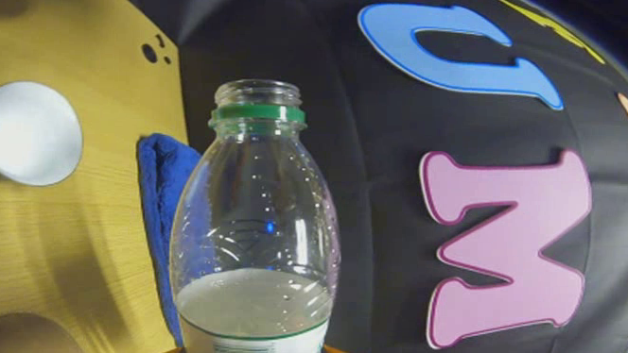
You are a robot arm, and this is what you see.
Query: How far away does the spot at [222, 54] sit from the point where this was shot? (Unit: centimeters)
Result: Roughly 50.4 cm.
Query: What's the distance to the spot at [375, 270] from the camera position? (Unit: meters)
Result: Roughly 0.401 m.
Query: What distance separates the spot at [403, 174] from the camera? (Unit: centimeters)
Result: Roughly 41.1 cm.
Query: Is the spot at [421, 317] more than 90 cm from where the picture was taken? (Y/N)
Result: N.
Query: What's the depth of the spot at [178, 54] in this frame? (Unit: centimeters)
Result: Roughly 50.6 cm.
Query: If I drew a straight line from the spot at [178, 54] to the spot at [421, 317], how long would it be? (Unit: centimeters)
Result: Roughly 72.2 cm.
